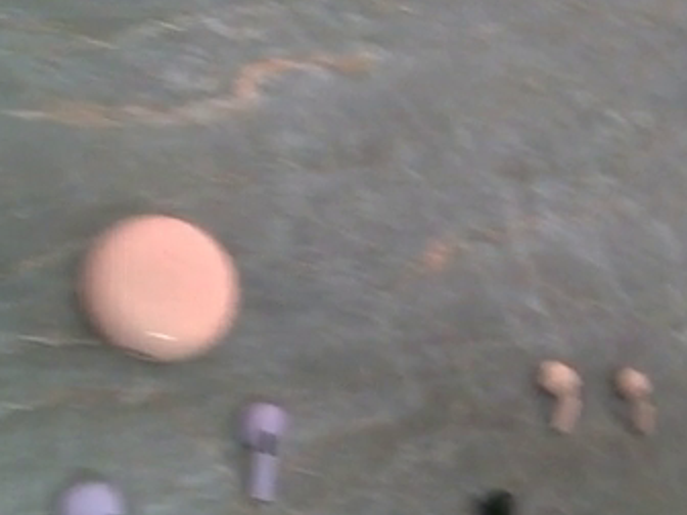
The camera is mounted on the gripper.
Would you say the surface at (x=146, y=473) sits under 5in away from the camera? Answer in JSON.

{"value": false}

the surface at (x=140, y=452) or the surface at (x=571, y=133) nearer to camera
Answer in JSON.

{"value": "surface at (x=140, y=452)"}

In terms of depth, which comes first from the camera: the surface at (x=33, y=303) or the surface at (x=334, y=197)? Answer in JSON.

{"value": "surface at (x=33, y=303)"}

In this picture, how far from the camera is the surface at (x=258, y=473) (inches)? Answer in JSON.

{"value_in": 10.7}

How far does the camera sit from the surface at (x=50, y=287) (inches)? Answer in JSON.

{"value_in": 10.4}

